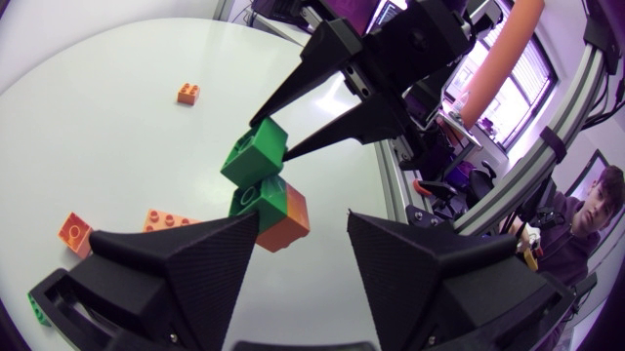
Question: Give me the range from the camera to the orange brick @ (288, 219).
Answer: 11.6 centimeters

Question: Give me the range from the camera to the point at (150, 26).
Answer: 51.0 centimeters

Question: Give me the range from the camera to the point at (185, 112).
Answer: 30.8 centimeters

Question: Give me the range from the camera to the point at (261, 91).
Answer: 45.1 centimeters

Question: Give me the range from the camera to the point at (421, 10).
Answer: 9.1 centimeters

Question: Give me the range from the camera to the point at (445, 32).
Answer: 9.1 centimeters

